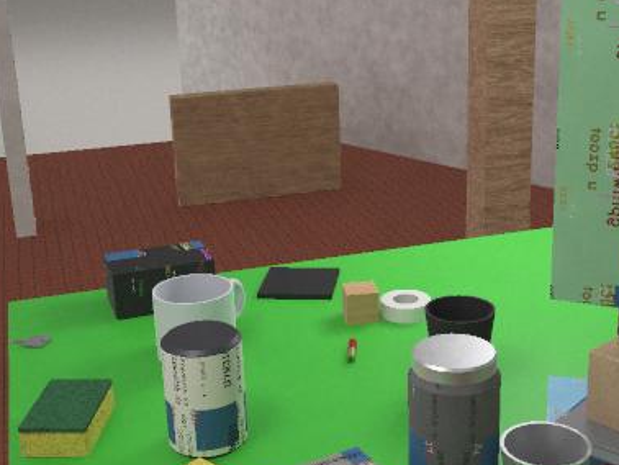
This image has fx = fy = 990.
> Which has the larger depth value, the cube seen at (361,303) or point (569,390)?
cube seen at (361,303)
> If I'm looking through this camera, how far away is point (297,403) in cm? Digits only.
100.8
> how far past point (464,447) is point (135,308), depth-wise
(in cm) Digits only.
47.1
